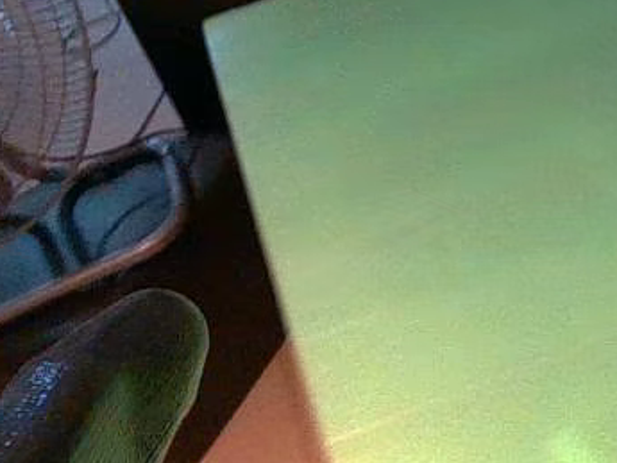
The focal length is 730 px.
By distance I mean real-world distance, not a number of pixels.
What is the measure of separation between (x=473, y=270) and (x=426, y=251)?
0.099ft

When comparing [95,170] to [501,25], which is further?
[95,170]

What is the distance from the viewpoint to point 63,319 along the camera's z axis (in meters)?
0.819

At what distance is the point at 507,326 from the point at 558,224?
0.072 metres

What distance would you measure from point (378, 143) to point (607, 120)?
0.463 feet

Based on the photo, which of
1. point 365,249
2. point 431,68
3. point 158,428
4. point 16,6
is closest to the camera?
point 158,428

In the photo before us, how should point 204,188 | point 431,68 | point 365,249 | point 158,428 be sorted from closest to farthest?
point 158,428 < point 365,249 < point 431,68 < point 204,188

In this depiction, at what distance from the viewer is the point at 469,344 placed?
0.353m

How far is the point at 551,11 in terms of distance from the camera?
0.528 meters

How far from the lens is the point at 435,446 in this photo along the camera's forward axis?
0.322 m

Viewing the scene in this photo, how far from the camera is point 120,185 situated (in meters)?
0.927

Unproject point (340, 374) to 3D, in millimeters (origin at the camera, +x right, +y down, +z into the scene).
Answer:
(17, 72, 362)

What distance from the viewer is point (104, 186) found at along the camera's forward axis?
3.061 feet

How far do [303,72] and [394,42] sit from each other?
2.82 inches

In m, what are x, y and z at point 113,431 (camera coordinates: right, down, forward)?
(-0.020, 0.021, 0.075)

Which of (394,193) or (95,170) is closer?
(394,193)

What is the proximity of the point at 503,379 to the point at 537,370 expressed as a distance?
16 millimetres

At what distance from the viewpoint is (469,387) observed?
337 millimetres

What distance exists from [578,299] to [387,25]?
0.984ft

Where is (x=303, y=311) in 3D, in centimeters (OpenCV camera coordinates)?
(-0.2, 4.4, 39.7)

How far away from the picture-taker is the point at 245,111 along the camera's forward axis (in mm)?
540

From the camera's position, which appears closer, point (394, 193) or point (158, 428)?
point (158, 428)

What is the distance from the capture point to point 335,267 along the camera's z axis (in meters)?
0.413
